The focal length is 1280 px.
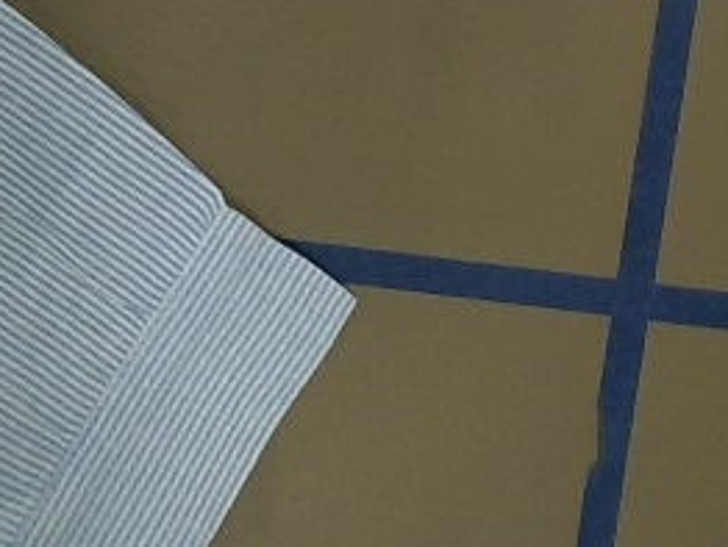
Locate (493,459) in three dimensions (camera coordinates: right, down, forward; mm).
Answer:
(33, 48, 348)

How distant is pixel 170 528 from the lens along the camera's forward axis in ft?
1.04

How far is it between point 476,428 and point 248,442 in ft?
0.21

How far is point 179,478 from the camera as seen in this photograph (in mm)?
316

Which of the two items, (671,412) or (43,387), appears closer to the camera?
(43,387)

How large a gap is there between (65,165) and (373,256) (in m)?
0.08

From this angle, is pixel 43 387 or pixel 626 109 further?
pixel 626 109

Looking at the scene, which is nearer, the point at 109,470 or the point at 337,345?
the point at 109,470

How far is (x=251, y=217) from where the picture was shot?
0.33 meters

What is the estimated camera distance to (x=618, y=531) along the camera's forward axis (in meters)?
0.36

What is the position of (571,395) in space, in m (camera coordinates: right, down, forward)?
(0.053, 0.031, 0.347)

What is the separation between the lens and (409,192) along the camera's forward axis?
0.34m

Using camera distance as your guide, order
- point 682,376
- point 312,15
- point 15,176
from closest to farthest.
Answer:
point 15,176 → point 312,15 → point 682,376

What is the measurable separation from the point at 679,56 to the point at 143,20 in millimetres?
136

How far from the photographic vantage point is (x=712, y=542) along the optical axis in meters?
0.36

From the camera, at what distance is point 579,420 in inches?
13.68

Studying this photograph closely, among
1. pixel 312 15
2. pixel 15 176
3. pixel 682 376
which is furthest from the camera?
pixel 682 376

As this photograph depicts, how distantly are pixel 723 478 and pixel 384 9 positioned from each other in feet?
0.50

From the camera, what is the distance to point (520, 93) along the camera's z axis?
338 mm

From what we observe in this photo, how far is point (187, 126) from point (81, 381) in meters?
0.07

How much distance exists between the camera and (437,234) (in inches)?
13.33

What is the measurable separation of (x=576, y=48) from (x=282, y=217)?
8.7 cm

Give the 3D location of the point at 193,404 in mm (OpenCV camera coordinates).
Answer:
(-42, 32, 314)
